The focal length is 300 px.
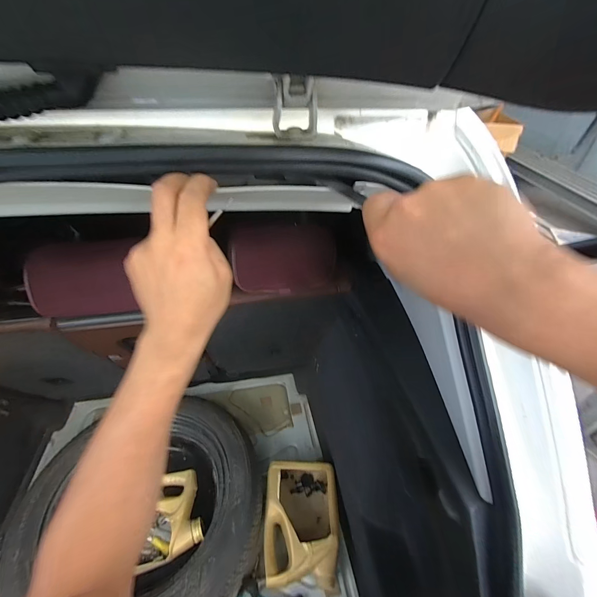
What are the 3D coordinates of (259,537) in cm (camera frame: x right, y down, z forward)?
(-11.1, 66.7, 82.0)

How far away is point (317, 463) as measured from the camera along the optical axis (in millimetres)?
927

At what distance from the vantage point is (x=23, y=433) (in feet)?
3.116

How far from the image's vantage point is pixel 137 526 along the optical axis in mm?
249

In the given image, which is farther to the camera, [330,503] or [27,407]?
[27,407]

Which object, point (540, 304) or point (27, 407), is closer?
point (540, 304)

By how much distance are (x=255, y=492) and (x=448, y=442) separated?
0.645 metres

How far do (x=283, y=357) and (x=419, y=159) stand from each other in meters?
0.849

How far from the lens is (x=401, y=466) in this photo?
0.489 m

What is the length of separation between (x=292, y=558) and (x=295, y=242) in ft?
2.639

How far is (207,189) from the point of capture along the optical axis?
9.28 inches

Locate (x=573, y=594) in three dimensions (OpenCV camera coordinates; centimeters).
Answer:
(30.8, 33.1, 34.0)

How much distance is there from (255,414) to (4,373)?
32.09 inches

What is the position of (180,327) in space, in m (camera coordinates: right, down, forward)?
(-0.094, 0.023, 0.234)

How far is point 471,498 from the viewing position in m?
0.367

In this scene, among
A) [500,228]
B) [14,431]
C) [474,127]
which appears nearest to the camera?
[500,228]

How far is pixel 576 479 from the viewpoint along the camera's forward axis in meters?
0.361

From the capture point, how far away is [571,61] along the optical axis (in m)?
0.170

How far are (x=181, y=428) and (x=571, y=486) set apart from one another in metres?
1.004

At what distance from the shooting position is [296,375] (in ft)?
4.127

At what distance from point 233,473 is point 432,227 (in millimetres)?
911

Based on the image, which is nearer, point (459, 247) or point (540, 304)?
point (540, 304)

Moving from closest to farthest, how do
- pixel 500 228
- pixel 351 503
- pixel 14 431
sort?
pixel 500 228, pixel 351 503, pixel 14 431
